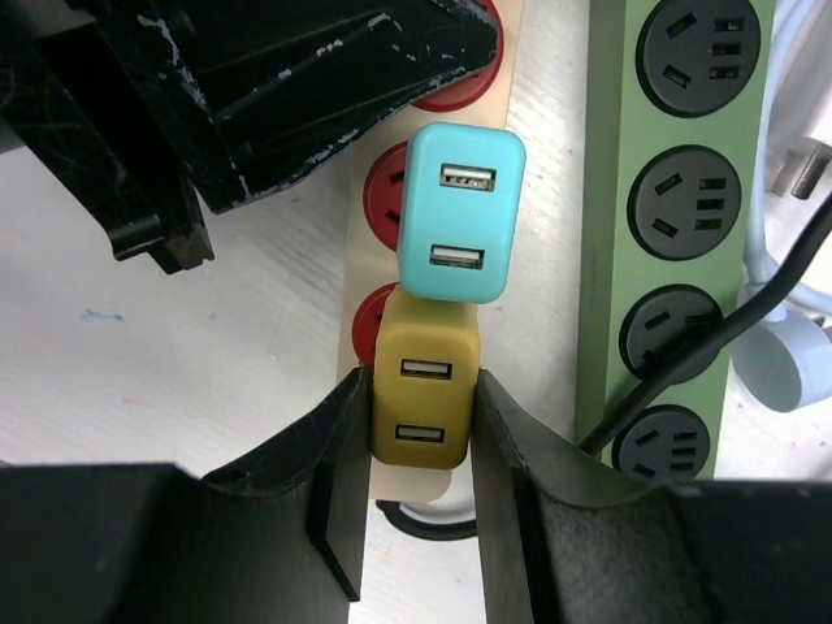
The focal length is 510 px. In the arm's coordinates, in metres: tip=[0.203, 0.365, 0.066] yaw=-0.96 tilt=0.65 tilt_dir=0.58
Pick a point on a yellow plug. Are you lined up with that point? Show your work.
Yellow plug: pixel (429, 338)
Spot straight below the gripper: (419, 332)
Error right in the image ≈ 0.001 m
Error up in the image ≈ 0.017 m
Image right, in the arm's axes = (cos(yaw), sin(yaw)) = (cos(-0.96), sin(-0.96)) = (0.574, -0.819)
Image up, in the arm's axes = (-sin(yaw), cos(yaw)) = (0.819, 0.574)
Move = error right · image right + error up · image up = 0.001 · (0.574, -0.819) + 0.017 · (0.819, 0.574) = (0.014, 0.009) m
Goal = tip + move = (0.203, 0.365) + (0.014, 0.009) = (0.217, 0.374) m
Distance to move = √(0.014² + 0.009²) = 0.017 m
Lined up (within 0.02 m)? 0.017 < 0.02, so yes
